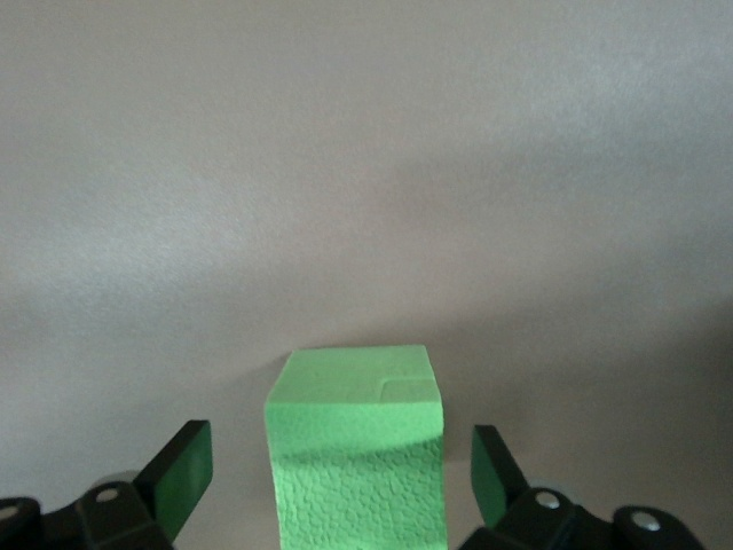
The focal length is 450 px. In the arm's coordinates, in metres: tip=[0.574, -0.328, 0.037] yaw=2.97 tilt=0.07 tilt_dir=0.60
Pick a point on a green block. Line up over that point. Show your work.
Green block: at (356, 440)
Where the gripper would land: (342, 447)
Gap right in the picture ≈ 0.007 m
Gap up in the picture ≈ 0.011 m
Picture right, in the arm's axes = (cos(yaw), sin(yaw)) = (cos(2.97), sin(2.97)) = (-0.985, 0.171)
Picture up, in the arm's axes = (-sin(yaw), cos(yaw)) = (-0.171, -0.985)
Move = gap right × picture right + gap up × picture up = 0.007 × (-0.985, 0.171) + 0.011 × (-0.171, -0.985) = (-0.009, -0.010) m
Goal = tip + move = (0.574, -0.328) + (-0.009, -0.010) = (0.565, -0.338) m
Distance to move = √((-0.009)² + (-0.010)²) = 0.013 m
Already lined up (within 0.02 m)? 0.013 < 0.02, so yes
